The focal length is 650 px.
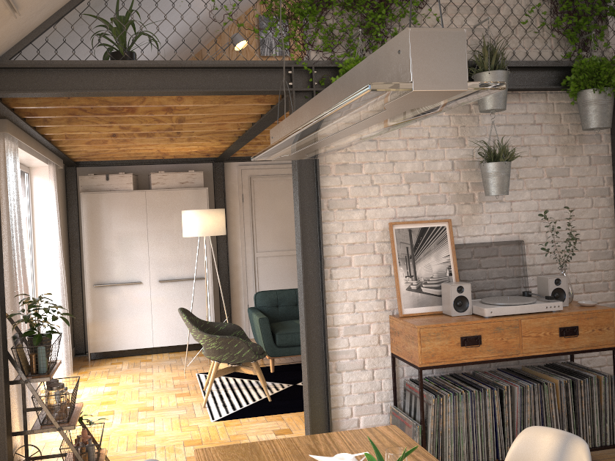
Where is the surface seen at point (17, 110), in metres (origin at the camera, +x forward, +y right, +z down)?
(4.38, -1.99, -0.83)

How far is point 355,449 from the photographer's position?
237 cm

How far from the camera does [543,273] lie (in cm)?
435

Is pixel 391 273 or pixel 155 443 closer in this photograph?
pixel 391 273

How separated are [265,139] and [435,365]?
3.53 meters

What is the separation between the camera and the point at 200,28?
7.15 meters

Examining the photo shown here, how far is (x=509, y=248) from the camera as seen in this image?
4.28m

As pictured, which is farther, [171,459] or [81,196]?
[81,196]

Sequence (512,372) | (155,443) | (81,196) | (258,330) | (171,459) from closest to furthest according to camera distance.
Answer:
(512,372), (171,459), (155,443), (258,330), (81,196)

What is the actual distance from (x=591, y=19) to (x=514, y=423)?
267 centimetres

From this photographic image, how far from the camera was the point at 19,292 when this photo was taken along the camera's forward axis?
452 cm

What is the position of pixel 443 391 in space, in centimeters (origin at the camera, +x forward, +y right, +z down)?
(378, 78, 92)

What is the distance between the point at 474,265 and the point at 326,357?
1136 millimetres

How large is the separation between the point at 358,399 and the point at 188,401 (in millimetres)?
2267

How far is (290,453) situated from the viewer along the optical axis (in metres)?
2.36

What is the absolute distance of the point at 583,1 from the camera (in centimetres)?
440

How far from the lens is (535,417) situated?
12.6ft

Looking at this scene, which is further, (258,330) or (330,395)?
(258,330)

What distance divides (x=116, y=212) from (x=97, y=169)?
84 cm

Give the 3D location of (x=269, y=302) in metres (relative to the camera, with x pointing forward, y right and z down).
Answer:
(7.23, -0.43, 0.80)

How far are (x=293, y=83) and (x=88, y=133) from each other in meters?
2.30

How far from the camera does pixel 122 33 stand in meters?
4.01

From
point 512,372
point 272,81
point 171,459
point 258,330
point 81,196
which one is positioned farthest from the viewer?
point 81,196
